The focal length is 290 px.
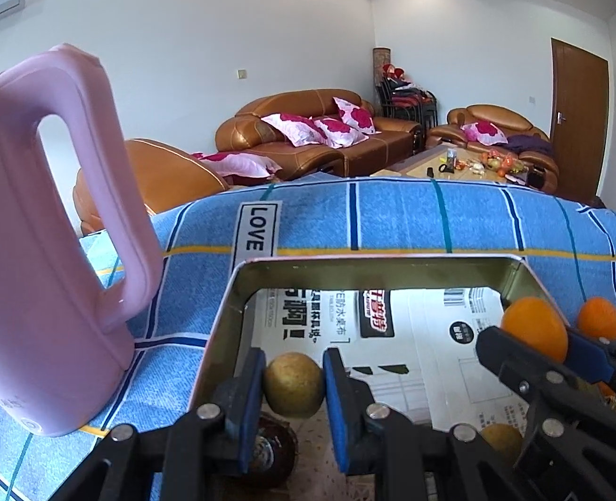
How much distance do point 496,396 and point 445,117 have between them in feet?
13.89

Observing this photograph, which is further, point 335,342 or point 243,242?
point 243,242

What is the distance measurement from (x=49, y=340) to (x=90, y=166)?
3.94 inches

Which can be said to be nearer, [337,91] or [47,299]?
[47,299]

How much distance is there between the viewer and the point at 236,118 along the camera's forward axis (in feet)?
7.04

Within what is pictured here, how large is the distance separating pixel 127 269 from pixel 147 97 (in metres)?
2.16

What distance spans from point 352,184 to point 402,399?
0.18 m

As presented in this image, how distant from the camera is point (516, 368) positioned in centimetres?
8.0

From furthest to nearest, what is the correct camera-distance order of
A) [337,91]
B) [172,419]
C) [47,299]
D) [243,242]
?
1. [337,91]
2. [243,242]
3. [172,419]
4. [47,299]

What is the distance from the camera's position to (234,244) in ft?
0.75

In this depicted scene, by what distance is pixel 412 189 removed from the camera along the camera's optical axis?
24.3cm

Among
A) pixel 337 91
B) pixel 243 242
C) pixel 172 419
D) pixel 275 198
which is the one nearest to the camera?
pixel 172 419

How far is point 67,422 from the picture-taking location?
0.368 ft

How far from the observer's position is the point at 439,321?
18.1cm

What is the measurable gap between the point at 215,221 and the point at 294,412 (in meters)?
0.18

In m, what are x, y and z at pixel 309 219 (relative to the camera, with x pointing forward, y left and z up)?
(0.233, -0.001, 0.025)

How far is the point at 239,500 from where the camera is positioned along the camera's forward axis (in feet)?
0.31

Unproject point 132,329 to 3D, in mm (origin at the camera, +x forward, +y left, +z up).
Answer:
(195, 142, -61)

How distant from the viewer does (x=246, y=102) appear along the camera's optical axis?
230.3 centimetres

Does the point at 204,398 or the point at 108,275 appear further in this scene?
the point at 108,275

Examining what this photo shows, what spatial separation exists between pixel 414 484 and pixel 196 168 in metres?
0.96

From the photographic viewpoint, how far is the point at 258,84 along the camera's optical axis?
232.6 centimetres

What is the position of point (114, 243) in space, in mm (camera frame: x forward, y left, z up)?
(126, 100, 6)
